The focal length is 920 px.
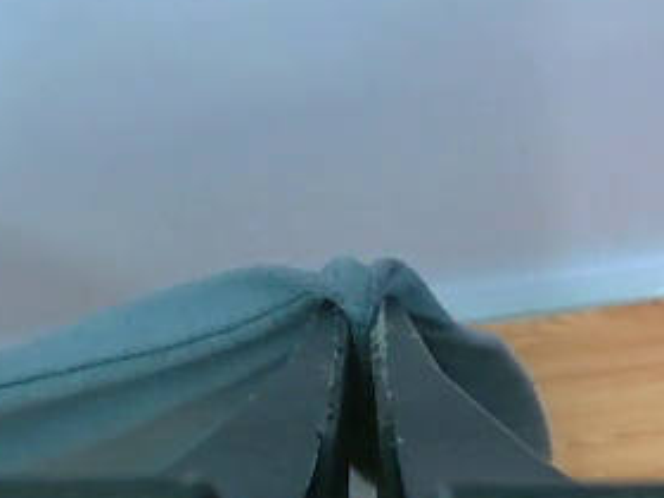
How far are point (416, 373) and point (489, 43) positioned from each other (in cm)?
42.0

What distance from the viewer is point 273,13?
49.6cm

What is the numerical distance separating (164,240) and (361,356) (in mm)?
545

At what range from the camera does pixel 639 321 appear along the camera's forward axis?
63.3 centimetres

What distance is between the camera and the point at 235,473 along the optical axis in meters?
0.083

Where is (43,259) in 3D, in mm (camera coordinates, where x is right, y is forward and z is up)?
(-210, 683, -7)

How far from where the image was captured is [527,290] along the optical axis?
668 millimetres

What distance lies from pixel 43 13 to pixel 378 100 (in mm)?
194

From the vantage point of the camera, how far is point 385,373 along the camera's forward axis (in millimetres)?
113

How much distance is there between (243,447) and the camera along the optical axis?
9.0 cm

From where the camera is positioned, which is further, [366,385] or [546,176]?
[546,176]

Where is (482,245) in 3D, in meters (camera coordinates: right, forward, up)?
(0.106, 0.645, 0.003)

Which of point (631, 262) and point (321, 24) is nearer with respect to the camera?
point (321, 24)

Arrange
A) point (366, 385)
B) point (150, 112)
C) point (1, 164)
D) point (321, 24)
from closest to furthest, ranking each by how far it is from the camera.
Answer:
point (366, 385)
point (321, 24)
point (150, 112)
point (1, 164)

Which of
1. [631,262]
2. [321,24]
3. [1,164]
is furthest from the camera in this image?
[631,262]

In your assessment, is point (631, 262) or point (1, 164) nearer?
point (1, 164)

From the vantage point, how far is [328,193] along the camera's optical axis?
2.004ft

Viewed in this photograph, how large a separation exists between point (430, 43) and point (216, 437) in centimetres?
43.9

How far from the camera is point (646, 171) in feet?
1.897

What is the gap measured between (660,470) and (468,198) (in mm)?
210

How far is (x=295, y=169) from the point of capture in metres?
0.593

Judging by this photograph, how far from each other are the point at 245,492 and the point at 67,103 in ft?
1.687

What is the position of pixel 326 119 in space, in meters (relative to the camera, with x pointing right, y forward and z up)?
(-0.003, 0.557, 0.079)
